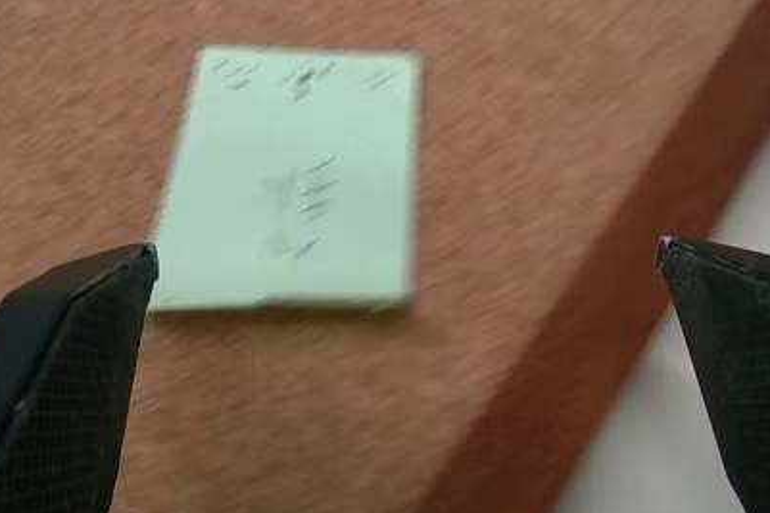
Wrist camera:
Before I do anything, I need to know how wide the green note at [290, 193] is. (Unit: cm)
5.0 centimeters
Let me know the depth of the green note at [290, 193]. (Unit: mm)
153 millimeters
